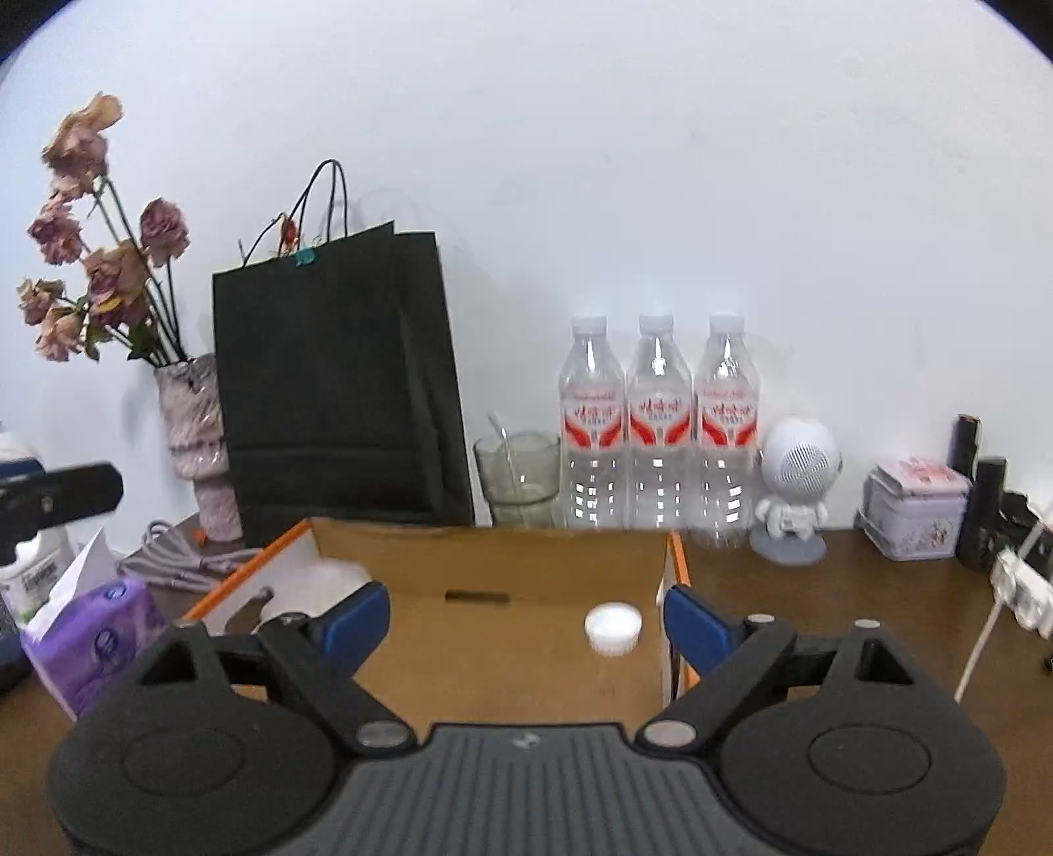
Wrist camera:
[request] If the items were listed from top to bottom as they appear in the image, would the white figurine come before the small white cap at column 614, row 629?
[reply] yes
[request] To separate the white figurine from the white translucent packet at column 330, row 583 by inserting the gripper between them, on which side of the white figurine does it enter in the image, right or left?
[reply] left
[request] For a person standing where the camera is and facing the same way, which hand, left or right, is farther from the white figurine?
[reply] left
